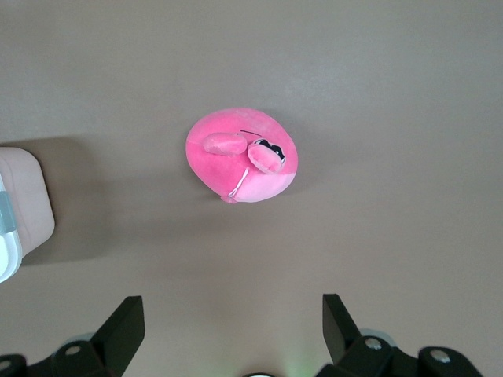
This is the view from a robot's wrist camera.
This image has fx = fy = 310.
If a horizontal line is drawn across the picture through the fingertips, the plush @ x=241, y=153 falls above it.
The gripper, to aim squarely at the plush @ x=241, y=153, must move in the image up.
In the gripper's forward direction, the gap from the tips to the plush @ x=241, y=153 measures 11.2 inches.
